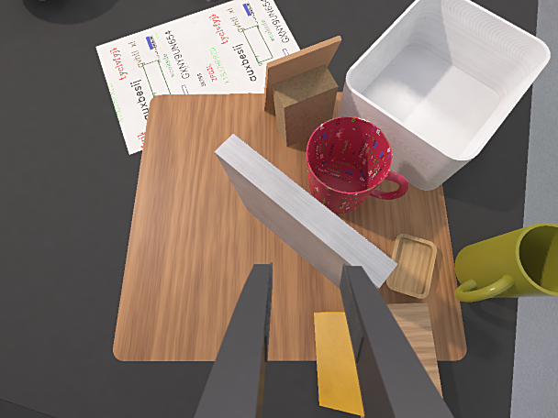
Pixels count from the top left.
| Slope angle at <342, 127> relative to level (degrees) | 86 |
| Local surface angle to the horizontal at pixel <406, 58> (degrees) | 0 |
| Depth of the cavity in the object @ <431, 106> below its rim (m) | 0.08 |
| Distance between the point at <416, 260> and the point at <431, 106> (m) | 0.23 |
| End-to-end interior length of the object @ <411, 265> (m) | 0.06 |
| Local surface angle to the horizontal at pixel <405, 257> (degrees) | 0 |
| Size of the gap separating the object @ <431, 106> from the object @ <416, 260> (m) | 0.07 |
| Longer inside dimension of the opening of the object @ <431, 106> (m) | 0.20 |
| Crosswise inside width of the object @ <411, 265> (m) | 0.04 |
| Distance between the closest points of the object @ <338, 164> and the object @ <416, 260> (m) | 0.05 |
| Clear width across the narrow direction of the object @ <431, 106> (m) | 0.17 |
